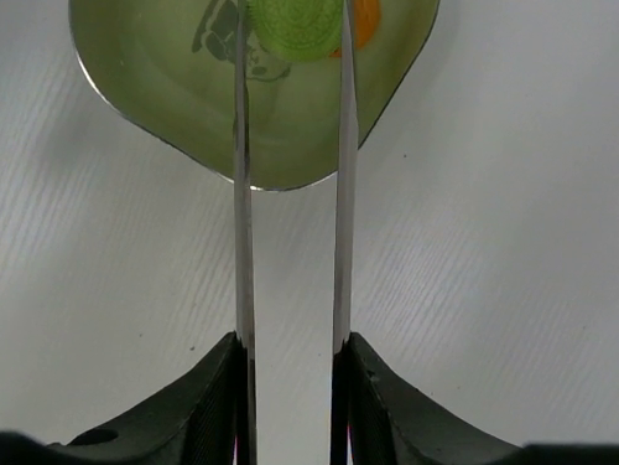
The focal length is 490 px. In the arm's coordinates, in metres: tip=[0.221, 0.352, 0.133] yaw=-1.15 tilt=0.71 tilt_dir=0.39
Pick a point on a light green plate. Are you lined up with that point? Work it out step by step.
Light green plate: pixel (154, 34)
Going straight down, the gripper lands at: (289, 275)
Gap right in the picture: about -0.066 m
Gap up in the picture: about 0.122 m
Picture right, in the arm's axes = (cos(yaw), sin(yaw)) = (cos(-1.15), sin(-1.15)) = (0.408, -0.913)
Picture up, in the arm's axes = (-sin(yaw), cos(yaw)) = (0.913, 0.408)
Move = gap right * picture right + gap up * picture up = -0.066 * (0.408, -0.913) + 0.122 * (0.913, 0.408) = (0.084, 0.110) m
Goal = tip + move = (0.221, 0.352) + (0.084, 0.110) = (0.305, 0.462) m
Length of the move = sqrt(0.084^2 + 0.110^2) = 0.138 m
Lined up (within 0.02 m)? 0.138 >= 0.02, so no
